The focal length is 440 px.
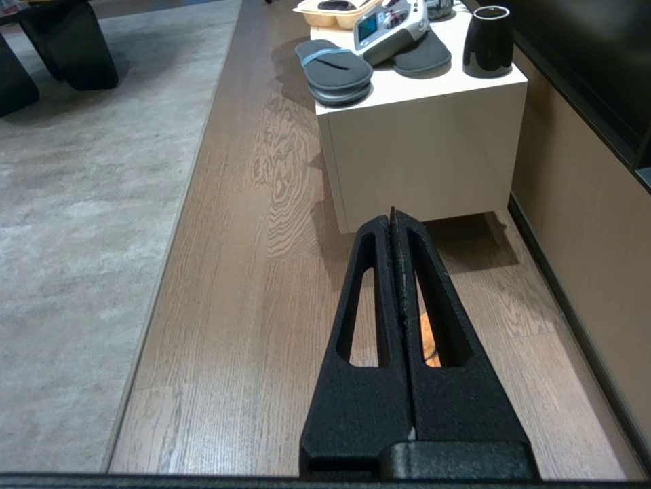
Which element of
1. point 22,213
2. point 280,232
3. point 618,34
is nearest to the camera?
point 618,34

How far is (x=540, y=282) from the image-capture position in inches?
36.76

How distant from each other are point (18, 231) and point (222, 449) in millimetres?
1000

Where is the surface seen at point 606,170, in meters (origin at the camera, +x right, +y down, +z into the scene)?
(0.435, -0.115, 0.646)

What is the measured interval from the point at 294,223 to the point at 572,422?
2.567 ft

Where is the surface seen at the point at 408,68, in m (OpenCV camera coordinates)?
(0.155, -0.331, 0.809)

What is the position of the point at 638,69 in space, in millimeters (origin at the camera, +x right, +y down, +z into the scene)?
(433, -242, 570)

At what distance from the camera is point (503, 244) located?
101.6cm

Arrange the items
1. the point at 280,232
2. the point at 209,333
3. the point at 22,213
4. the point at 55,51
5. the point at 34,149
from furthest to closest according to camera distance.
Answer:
the point at 55,51 > the point at 34,149 > the point at 22,213 > the point at 280,232 > the point at 209,333

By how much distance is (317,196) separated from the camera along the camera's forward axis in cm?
125.4

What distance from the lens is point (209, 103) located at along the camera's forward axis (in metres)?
1.76

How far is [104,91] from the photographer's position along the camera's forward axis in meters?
1.98

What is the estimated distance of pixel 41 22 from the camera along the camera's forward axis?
181.6cm

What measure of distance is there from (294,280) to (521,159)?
1.949ft

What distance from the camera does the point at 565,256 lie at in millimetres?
818

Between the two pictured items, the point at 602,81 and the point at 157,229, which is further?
the point at 157,229

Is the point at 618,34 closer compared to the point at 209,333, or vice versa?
the point at 618,34

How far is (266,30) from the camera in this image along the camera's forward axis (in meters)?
2.25

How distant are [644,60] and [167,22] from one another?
2.61 metres

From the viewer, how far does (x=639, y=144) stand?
1.883ft

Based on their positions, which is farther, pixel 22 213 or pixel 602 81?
pixel 22 213

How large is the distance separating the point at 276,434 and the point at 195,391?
197 millimetres

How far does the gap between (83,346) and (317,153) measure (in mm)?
842
